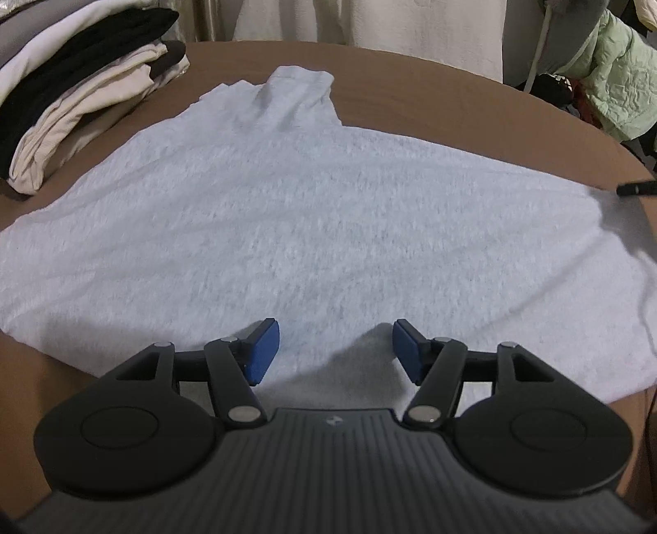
<question>The spot at (358, 262) or the spot at (175, 189), farther from camera? Use a full sentence.</question>
<answer>Of the two, the spot at (358, 262) and the spot at (175, 189), the farther is the spot at (175, 189).</answer>
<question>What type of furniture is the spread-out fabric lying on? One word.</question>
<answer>Table</answer>
<question>If I'm looking through this camera, how far away is the spot at pixel (311, 214) in centimeters? Use a full sentence.</question>
<answer>Judging by eye, the spot at pixel (311, 214) is 20 cm from the camera.</answer>
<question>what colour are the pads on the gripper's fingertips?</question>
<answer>Dark blue</answer>
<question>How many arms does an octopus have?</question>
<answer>Eight arms</answer>
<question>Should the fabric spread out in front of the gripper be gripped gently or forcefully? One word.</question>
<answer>Gently</answer>
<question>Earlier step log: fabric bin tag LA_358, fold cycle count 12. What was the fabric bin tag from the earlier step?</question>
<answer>LA_358</answer>
